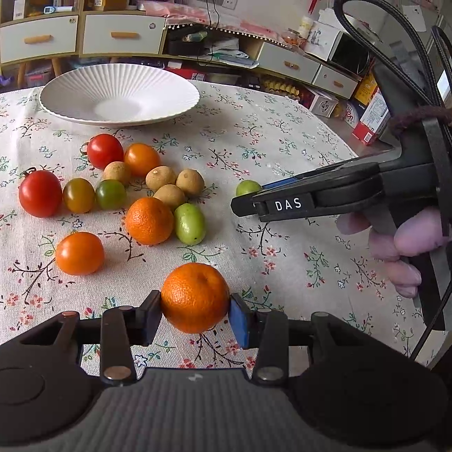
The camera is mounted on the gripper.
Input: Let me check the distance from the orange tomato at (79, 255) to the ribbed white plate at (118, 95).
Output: 27.6 cm
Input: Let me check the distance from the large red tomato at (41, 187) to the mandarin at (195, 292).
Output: 14.3 cm
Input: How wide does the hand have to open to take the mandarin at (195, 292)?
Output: 3.8 cm
